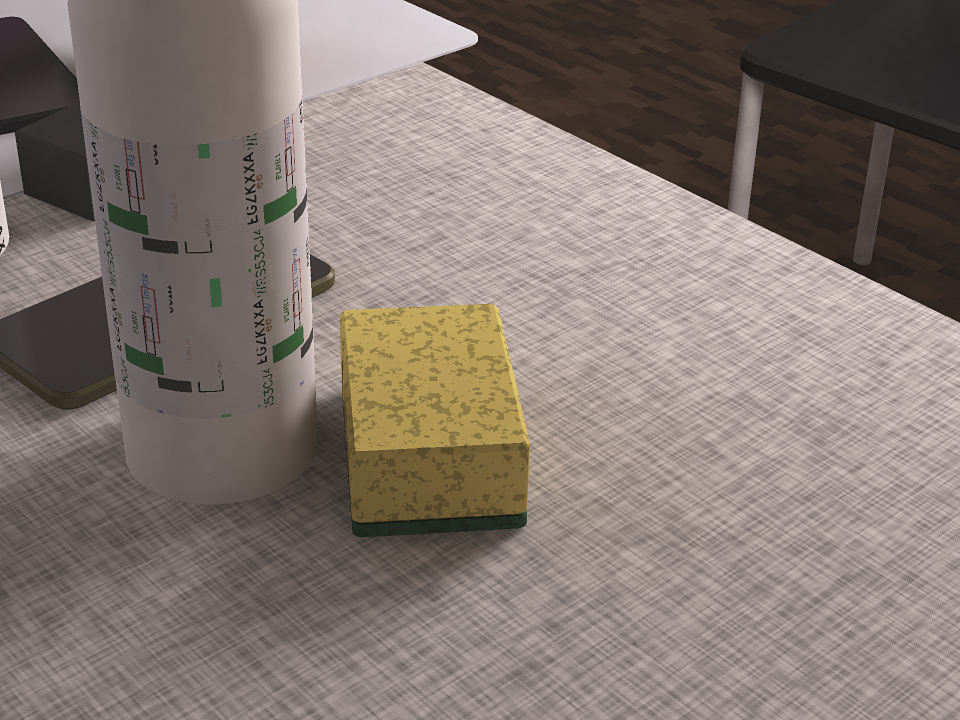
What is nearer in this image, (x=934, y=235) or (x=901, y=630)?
(x=901, y=630)

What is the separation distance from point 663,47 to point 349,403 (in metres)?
2.75

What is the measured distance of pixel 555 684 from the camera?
537 millimetres

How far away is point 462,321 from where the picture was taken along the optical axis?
0.65 m

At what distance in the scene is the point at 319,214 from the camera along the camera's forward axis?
31.75 inches

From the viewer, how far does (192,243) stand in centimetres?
55.1

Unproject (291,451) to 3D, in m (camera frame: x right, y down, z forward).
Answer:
(-0.072, 0.035, 0.618)

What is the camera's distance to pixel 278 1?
52.9cm

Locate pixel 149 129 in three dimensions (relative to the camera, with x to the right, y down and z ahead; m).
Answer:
(-0.108, -0.075, 0.528)

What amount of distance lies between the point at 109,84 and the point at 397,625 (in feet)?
0.68

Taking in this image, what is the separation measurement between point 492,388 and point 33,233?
11.41 inches

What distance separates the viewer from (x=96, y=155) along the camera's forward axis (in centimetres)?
54.8

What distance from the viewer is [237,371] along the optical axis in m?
0.58

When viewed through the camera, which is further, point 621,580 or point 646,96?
point 646,96

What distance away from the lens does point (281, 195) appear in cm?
56.0

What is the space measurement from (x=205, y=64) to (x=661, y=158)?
235.8 cm

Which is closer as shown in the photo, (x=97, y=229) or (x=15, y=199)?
(x=97, y=229)

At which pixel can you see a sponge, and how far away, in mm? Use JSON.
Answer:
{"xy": [432, 421], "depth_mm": 594}
